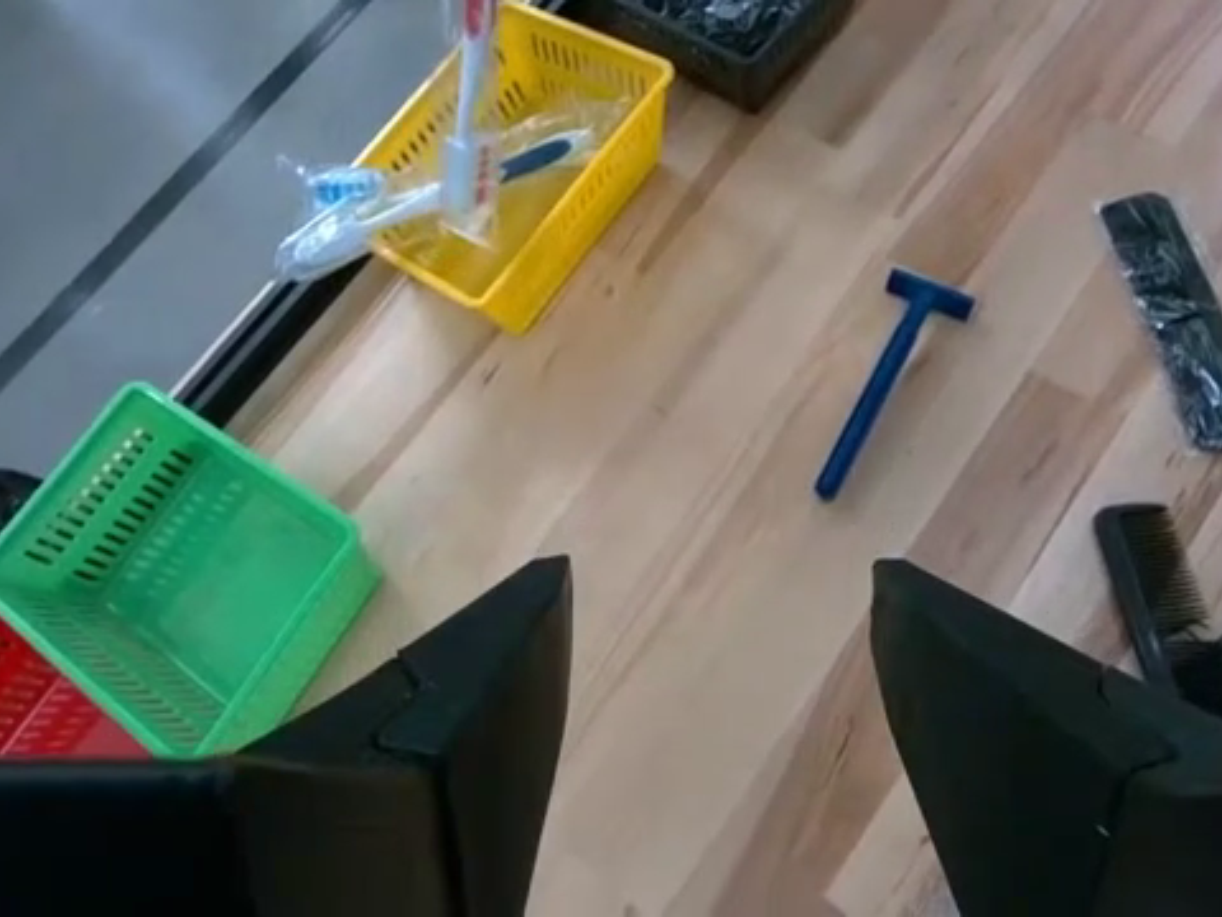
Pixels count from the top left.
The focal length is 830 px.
Is the black comb at pixel (x=1141, y=548) nearer the camera than the yellow bin at pixel (x=566, y=62), or is it the reverse?

The black comb

How wide must the gripper open to fit around the black comb at pixel (x=1141, y=548)?

1.3 inches

What's the depth to the green bin at pixel (x=174, y=571)?

15.8 inches

Figure out the length of the black comb at pixel (x=1141, y=548).

2.5 inches

